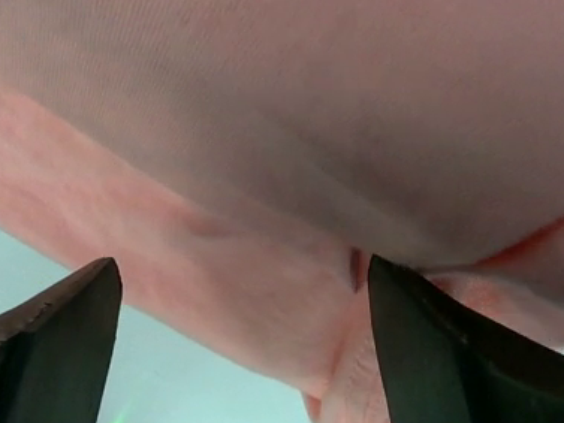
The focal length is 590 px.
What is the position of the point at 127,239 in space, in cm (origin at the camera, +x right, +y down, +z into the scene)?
(-4.7, 0.9, 18.0)

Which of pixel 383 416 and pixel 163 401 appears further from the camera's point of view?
pixel 163 401

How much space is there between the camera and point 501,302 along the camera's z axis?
13.8cm

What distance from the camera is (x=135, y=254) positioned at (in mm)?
183

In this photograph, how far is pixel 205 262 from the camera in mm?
178

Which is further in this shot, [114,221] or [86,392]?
[114,221]

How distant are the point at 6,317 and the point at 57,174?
7.8cm

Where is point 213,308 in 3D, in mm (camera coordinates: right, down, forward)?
(-22, 31, 188)

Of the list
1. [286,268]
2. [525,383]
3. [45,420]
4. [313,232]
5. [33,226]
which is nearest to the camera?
[525,383]

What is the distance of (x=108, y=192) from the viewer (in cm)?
17.0

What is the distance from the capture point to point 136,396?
279 mm

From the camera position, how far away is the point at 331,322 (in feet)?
0.553

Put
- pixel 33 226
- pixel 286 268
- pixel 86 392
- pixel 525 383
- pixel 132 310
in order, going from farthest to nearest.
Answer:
pixel 132 310, pixel 33 226, pixel 286 268, pixel 86 392, pixel 525 383

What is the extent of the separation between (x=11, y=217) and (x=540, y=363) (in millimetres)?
161

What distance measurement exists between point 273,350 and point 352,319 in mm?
36

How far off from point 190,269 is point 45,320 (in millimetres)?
84

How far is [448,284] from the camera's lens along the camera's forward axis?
13.6 cm

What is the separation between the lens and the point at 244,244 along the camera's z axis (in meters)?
0.165

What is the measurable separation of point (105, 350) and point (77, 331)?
2.3cm

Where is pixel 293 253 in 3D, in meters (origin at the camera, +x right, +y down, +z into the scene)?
(0.003, 0.011, 0.159)

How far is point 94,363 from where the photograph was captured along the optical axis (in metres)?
0.126

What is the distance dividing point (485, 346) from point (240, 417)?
191 mm

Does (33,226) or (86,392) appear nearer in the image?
(86,392)
